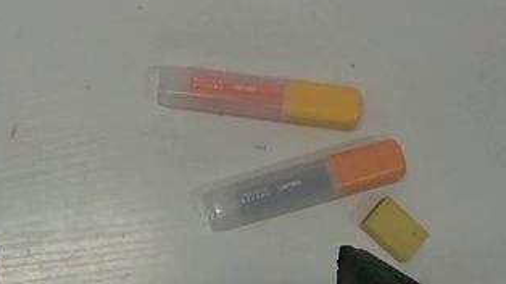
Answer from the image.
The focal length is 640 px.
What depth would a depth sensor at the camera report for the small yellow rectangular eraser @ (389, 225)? 35.7 cm or so.
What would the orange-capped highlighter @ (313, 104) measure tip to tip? Best guess, 11.6 cm.
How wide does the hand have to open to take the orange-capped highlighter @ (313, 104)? Just about 2.3 cm.
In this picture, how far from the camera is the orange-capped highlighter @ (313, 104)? The depth is 36.1 cm.
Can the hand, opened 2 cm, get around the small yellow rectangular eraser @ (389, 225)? nope
